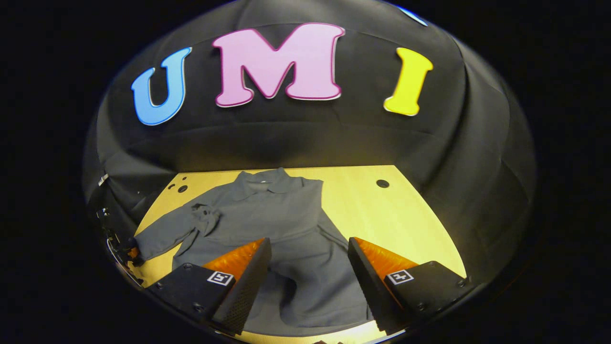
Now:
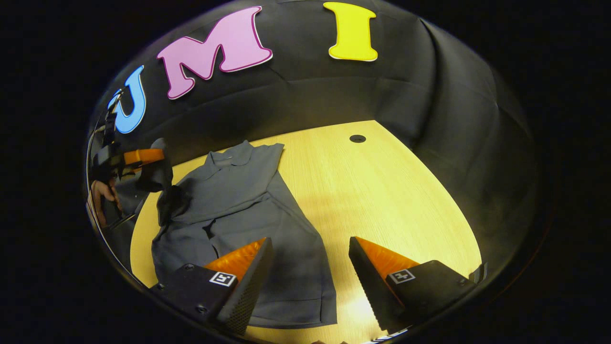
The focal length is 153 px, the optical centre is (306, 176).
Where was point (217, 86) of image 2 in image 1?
[275, 109]
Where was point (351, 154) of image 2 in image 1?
[378, 198]
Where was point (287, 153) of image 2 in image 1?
[324, 188]
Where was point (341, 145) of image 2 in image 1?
[370, 189]
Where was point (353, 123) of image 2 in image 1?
[377, 166]
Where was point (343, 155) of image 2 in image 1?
[373, 199]
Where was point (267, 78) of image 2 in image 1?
[325, 115]
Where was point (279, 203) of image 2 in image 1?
[330, 239]
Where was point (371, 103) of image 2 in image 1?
[397, 152]
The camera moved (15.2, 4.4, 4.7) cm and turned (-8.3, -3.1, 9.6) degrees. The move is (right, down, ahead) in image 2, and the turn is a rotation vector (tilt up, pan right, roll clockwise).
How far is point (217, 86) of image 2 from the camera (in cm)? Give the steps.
Match in image 1: (275, 109)
Lens distortion: too large to triangulate
Estimated depth ≈ 32.0 cm
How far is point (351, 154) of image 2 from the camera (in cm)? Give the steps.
Match in image 1: (378, 198)
Lens distortion: too large to triangulate
Estimated depth ≈ 41.4 cm
